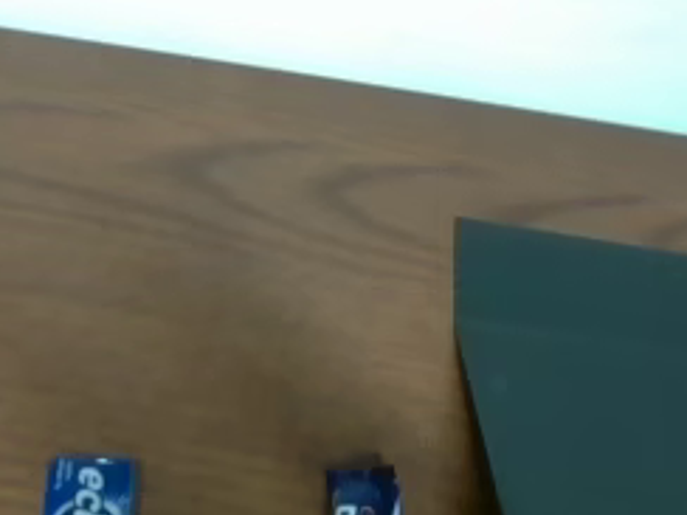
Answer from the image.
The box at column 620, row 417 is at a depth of 44 cm.
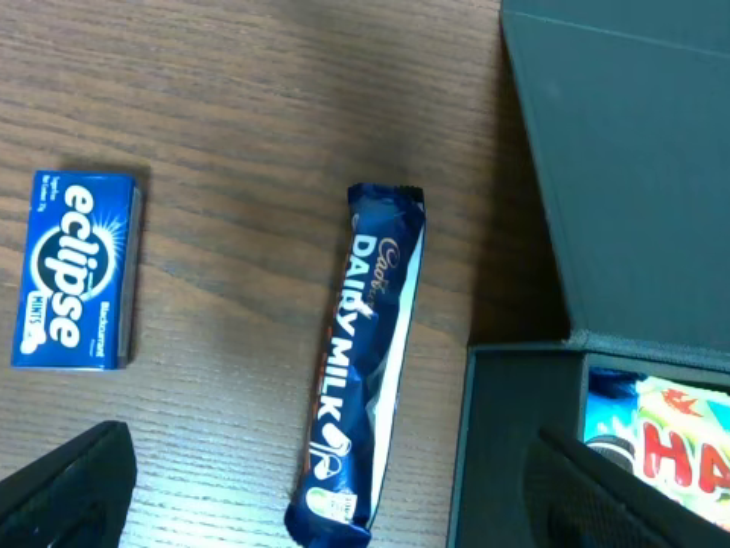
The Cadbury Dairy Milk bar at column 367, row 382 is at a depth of 19 cm.
